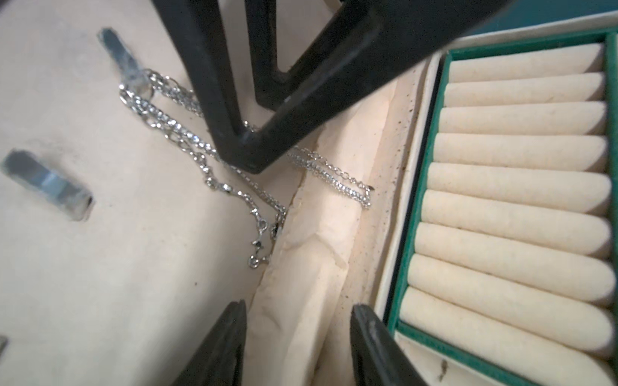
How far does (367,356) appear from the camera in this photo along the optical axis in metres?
0.08

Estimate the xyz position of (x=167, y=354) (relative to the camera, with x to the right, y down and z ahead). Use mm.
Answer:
(-54, 57, 97)

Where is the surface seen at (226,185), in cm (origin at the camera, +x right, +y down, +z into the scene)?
(-3.7, -0.4, 11.2)

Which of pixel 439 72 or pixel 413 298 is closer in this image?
pixel 413 298

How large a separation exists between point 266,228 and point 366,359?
0.07 meters

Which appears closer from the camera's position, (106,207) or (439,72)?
(106,207)

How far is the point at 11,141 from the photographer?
0.07m

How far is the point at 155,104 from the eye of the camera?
9.6 centimetres

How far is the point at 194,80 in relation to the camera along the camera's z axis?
6.0 cm

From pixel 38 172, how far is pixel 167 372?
0.08 m

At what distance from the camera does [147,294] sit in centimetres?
9.4

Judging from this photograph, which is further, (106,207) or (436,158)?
(436,158)

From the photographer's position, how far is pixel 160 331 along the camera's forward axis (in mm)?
96

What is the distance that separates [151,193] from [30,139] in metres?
0.04

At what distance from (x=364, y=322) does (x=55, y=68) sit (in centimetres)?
12.9

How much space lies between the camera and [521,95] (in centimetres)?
12.6

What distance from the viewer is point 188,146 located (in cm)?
10.4

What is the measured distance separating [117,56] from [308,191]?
95 mm

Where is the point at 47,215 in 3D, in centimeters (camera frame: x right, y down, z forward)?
(-8.5, 0.7, 7.9)

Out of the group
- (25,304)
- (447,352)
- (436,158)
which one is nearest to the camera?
(25,304)

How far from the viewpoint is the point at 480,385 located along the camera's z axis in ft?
0.32

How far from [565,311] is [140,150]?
6.37 inches

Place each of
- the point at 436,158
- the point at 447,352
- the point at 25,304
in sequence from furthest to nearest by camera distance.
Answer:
the point at 436,158, the point at 447,352, the point at 25,304
